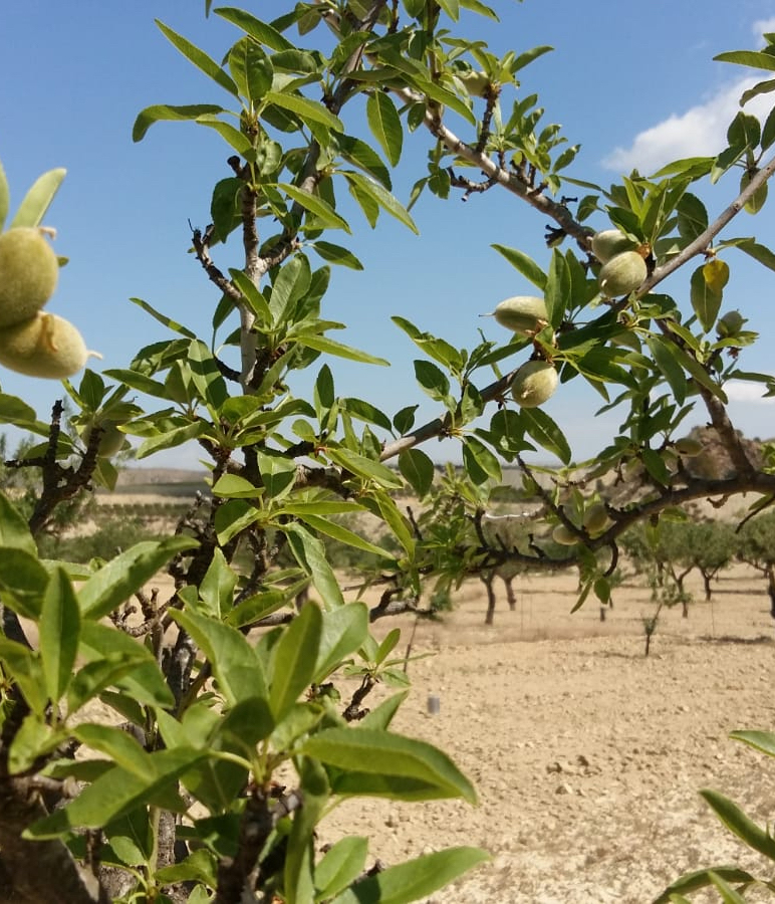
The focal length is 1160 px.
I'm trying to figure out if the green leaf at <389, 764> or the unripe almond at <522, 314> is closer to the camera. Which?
the green leaf

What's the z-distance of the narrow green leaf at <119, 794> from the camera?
38.7 centimeters

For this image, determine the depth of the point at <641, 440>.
103.3 centimeters

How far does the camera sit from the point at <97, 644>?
42.1 centimeters

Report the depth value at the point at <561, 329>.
78.0 centimeters

